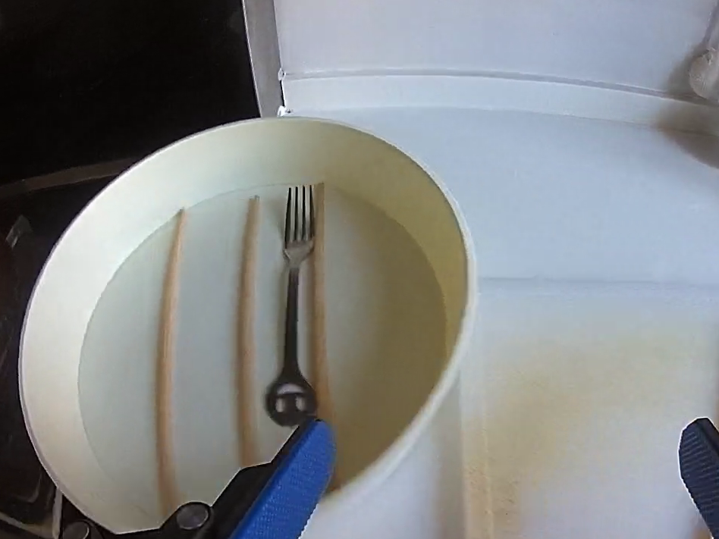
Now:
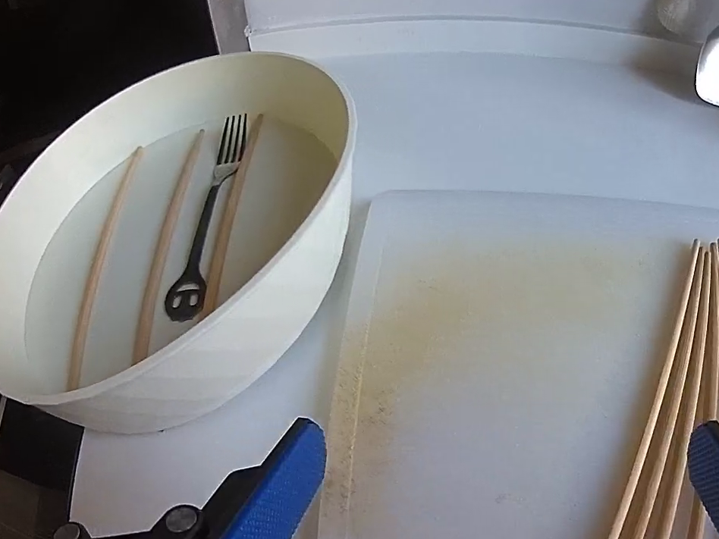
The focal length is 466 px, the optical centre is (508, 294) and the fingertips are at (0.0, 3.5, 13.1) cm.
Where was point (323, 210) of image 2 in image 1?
[465, 332]
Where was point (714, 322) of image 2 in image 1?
out of view
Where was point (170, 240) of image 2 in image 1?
[251, 330]
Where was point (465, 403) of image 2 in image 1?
[580, 489]
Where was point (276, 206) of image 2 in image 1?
[369, 299]
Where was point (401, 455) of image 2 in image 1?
[531, 538]
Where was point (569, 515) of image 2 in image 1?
out of view
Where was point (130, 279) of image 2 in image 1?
[212, 372]
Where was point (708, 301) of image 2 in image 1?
out of view
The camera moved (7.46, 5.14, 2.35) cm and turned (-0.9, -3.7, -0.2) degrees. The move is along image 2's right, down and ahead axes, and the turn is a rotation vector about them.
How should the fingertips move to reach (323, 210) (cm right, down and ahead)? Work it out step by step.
Same point in image 1: (465, 332)
Lens distortion: too large to triangulate
Depth by eye ≈ 18.7 cm
Right of the camera ≈ -7.9 cm
Down from the camera ≈ -3.6 cm
From the fingertips = (right, down, depth) - fingertips = (-7.9, -3.6, 18.7) - (0.0, 3.5, 13.1) = (-7.9, -7.1, 5.6) cm
Would the fingertips close on that exact spot? no
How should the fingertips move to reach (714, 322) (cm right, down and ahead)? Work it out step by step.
Same point in image 1: out of view, so can't triangulate
Depth by eye ≈ 24.3 cm
Right of the camera ≈ 11.6 cm
Down from the camera ≈ 1.6 cm
From the fingertips = (right, down, depth) - fingertips = (11.6, 1.6, 24.3) - (0.0, 3.5, 13.1) = (11.6, -1.9, 11.2) cm
Would the fingertips close on that exact spot? no
